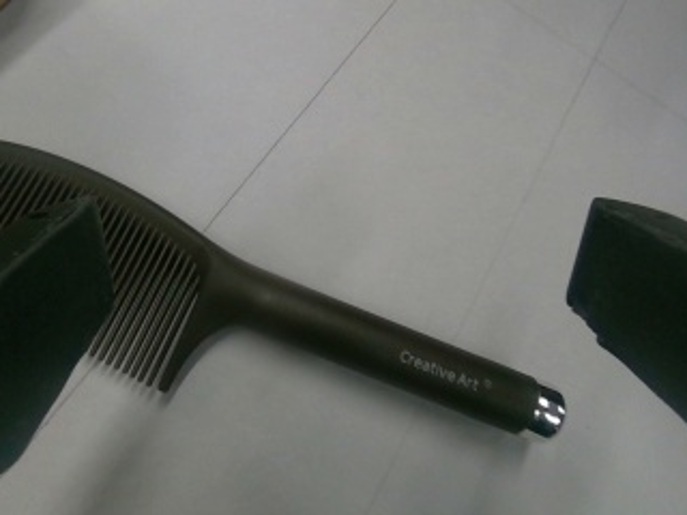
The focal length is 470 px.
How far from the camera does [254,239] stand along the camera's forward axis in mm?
156

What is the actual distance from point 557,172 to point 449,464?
0.125 meters

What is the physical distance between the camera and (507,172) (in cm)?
19.3

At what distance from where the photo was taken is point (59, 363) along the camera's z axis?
2.76 inches

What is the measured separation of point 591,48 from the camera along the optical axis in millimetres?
229

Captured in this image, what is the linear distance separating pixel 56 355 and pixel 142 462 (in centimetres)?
7.3

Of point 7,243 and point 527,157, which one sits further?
point 527,157

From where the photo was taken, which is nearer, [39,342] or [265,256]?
[39,342]

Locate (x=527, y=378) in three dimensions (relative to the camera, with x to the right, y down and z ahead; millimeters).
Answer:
(55, 37, 145)

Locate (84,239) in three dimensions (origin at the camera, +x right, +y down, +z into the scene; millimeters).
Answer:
(-45, -3, 77)

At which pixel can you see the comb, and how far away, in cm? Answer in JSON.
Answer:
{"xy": [211, 290], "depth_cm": 13.6}

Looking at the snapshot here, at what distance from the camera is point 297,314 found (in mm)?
138

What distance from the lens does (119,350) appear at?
13.4 centimetres

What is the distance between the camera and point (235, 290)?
137 mm

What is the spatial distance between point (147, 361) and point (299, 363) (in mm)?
46

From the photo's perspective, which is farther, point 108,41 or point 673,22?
point 673,22

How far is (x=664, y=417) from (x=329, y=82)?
0.176 meters

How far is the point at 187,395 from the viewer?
0.136 m
